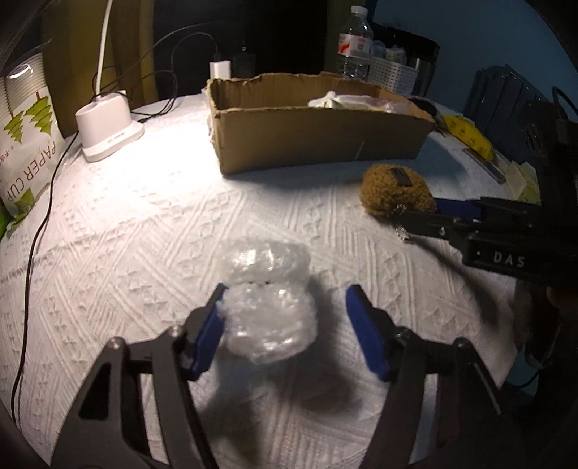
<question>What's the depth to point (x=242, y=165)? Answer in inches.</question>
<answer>7.7 inches</answer>
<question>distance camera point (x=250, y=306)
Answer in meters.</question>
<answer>0.093 meters</answer>
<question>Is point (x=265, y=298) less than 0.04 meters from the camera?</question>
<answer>no</answer>
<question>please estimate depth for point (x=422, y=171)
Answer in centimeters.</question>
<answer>24.0 centimeters</answer>
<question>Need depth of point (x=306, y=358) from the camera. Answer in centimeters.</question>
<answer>10.5 centimeters</answer>
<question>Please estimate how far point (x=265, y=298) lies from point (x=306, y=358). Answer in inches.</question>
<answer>1.7 inches</answer>
